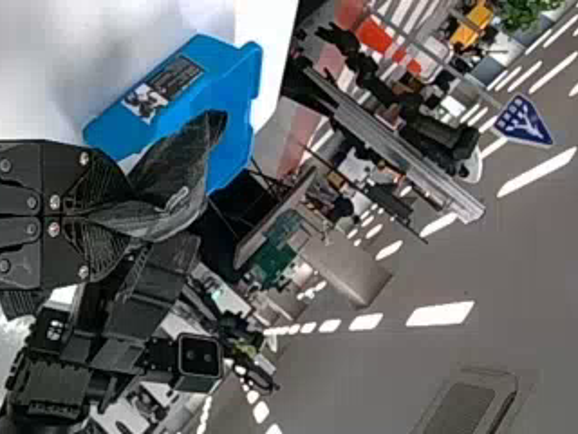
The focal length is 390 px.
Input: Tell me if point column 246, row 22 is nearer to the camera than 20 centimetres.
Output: No.
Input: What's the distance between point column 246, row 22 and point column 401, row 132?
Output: 157.7 centimetres.
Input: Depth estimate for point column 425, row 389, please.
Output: 377.5 centimetres.
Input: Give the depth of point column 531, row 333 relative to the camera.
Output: 315.5 centimetres.
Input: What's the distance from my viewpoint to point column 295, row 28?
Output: 177.5 centimetres.
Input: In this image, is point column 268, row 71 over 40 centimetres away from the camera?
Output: Yes.
